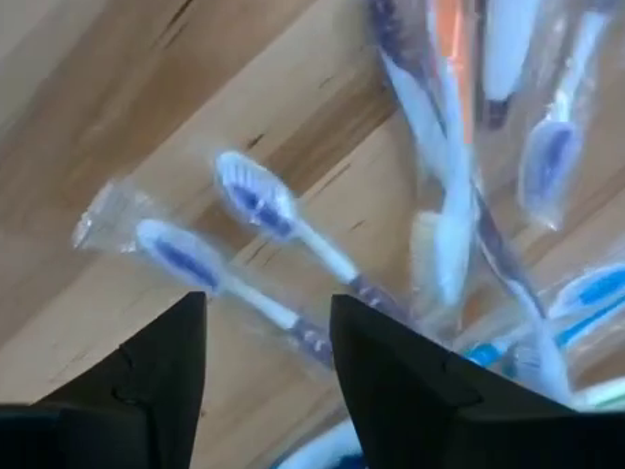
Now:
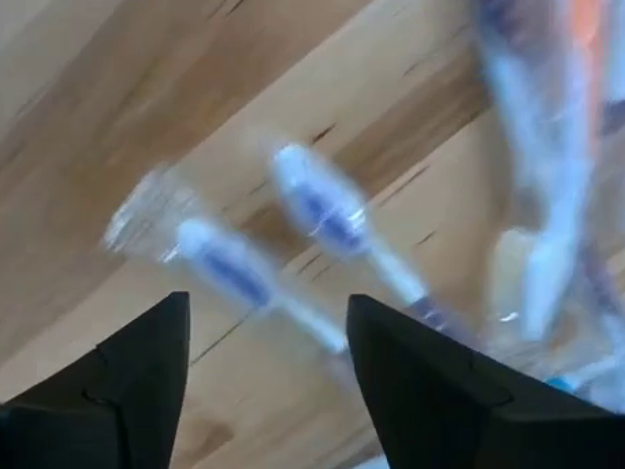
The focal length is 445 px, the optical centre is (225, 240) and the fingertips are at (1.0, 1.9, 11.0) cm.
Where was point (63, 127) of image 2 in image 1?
[34, 146]
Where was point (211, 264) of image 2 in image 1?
[168, 257]
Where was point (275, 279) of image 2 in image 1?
[225, 266]
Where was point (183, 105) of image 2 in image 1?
[137, 122]
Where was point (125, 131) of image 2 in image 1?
[87, 148]
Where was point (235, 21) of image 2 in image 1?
[175, 49]
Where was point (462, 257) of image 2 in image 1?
[386, 240]
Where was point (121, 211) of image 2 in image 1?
[87, 215]
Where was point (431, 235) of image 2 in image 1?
[359, 224]
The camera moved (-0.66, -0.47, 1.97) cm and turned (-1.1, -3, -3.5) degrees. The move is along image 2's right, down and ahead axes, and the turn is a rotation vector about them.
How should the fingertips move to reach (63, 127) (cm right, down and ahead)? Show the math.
Match in image 1: (34, 146)
Lens distortion: small
Corrected for the turn = (34, 146) rotated by (1.1, 3, 3.5) degrees = (66, 128)
Shift in x = 66 − 63 = 3 px, too small to triangulate
Depth by eye ≈ 9.7 cm
Right of the camera = (x − centre x) × depth / focal length = (63 − 225) × 9.7 / 445 = -3.5 cm
Down from the camera = (y − centre y) × depth / focal length = (127 − 240) × 9.7 / 445 = -2.5 cm
Offset = (right, down, depth) − fingertips = (-3.5, -2.5, 9.7) − (1.0, 1.9, 11.0) = (-4.5, -4.4, -1.3) cm
Between the fingers? no
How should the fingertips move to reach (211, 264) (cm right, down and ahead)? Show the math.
Match in image 1: (168, 257)
Lens distortion: small
Corrected for the turn = (168, 257) rotated by (1.1, 3, 3.5) degrees = (191, 246)
Shift in x = 191 − 211 = -20 px
Pixels from centre = 191 − 225 = -34 px
Depth = (focal length × move right − pixels from centre × move ahead) / shift = (445 × (-0.66) − (-34) × 1.97) / (-20) = (-293.7 − (-66.98)) / (-20) = -226.72 / (-20) = 11.3 cm
Right of the camera = (x − centre x) × depth / focal length = (211 − 225) × 11.3 / 445 = -0.4 cm
Down from the camera = (y − centre y) × depth / focal length = (264 − 240) × 11.3 / 445 = 0.6 cm
Offset = (right, down, depth) − fingertips = (-0.4, 0.6, 11.3) − (1.0, 1.9, 11.0) = (-1.4, -1.3, 0.3) cm
Between the fingers? maybe
